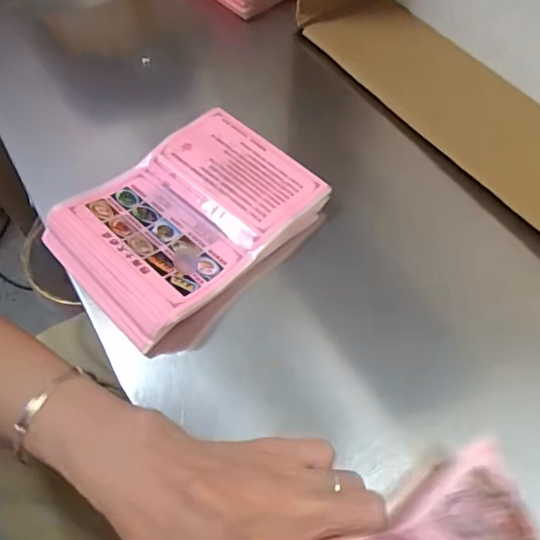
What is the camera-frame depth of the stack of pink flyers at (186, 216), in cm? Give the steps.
Edge pixels: (88, 296), (276, 146)
Physical span across the line of sight ≈ 17.9 cm
Apparent span = √((276 - 88)² + (296 - 146)²) = 241 px
Focal length ≈ 500 px
Depth = focal length · physical span / apparent span = 500 · 17.9 / 241 = 37.1 cm
